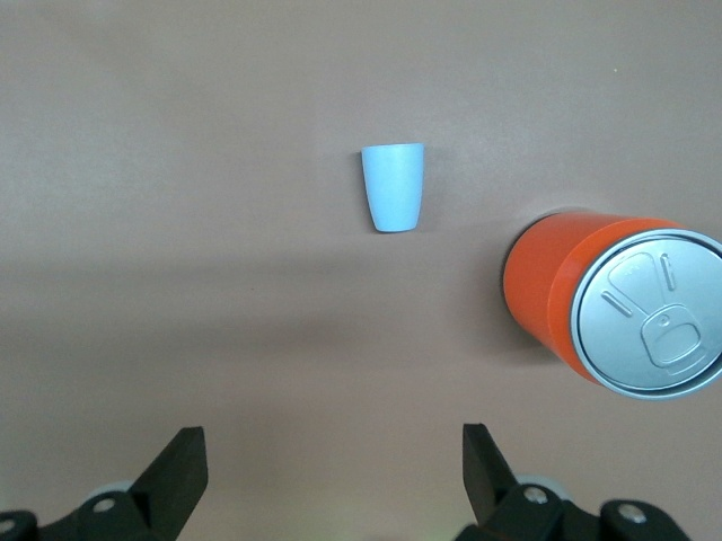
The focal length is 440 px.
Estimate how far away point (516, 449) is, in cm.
65.6
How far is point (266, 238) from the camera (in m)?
0.614
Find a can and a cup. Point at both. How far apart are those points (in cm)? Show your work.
Can: at (609, 306), depth ≈ 40.5 cm
Cup: at (394, 187), depth ≈ 52.9 cm
Gap in the image plane ≈ 23.5 cm
Depth gap = 52.9 − 40.5 = 12.4 cm
Total distance = √(gap in the image plane² + depth gap²) = √(23.5² + 12.4²) = 26.6 cm
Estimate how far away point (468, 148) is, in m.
0.581
